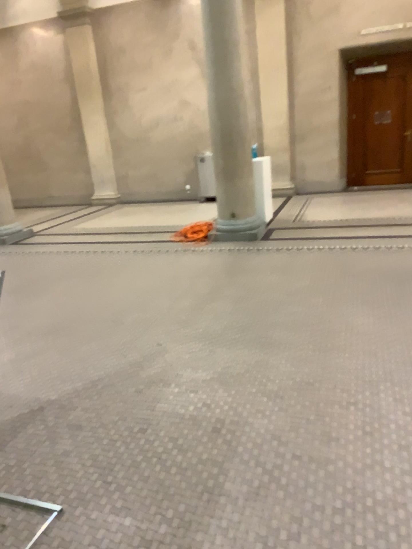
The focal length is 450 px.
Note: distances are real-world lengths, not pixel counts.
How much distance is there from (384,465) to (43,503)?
4.97 ft

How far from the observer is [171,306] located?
406 cm

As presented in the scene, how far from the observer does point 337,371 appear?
277 cm

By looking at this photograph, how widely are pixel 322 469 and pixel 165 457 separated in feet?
2.43

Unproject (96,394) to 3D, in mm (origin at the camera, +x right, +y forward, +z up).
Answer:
(-673, 2781, -783)

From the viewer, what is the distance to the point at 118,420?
98.4 inches

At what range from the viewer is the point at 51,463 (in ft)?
7.26

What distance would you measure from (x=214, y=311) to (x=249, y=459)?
72.4 inches

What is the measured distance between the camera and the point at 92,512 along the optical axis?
1901mm

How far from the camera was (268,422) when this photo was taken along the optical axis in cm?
237

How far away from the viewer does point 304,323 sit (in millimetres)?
3453

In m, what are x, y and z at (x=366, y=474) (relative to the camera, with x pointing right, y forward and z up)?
(0.71, 1.97, -0.90)

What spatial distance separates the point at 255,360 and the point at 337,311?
989 mm

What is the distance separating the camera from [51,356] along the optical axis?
3.34 metres

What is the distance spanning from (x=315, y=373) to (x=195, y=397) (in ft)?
2.49

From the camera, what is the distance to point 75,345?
11.4ft

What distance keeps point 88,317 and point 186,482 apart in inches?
88.5

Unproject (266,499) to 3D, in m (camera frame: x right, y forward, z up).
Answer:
(0.26, 1.88, -0.97)
